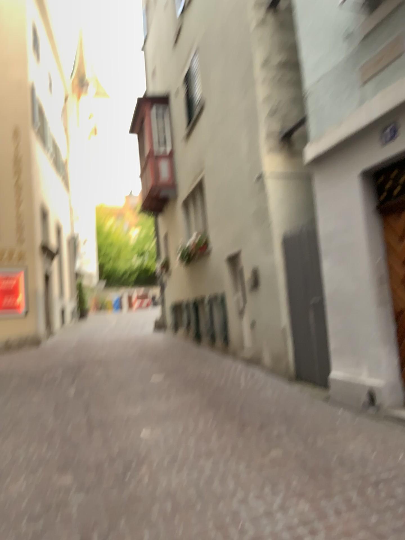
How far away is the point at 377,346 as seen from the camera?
14.6 ft

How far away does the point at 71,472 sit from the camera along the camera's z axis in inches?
143

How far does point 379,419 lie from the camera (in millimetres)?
4289

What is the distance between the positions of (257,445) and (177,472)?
777 mm

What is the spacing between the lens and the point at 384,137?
427cm

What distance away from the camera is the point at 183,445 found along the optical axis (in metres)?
4.05

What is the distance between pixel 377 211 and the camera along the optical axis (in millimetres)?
4555

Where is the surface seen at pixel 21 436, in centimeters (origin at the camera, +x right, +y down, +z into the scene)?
(-180, 166, 450)

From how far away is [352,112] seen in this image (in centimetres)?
455

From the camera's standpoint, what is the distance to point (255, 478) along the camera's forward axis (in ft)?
10.7

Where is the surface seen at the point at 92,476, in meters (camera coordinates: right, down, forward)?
(-0.86, 1.62, 3.54)

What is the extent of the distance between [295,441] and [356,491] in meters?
0.99

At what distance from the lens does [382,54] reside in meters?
4.22

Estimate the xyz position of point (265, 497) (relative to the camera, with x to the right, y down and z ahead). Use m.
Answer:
(0.41, 1.49, 2.96)
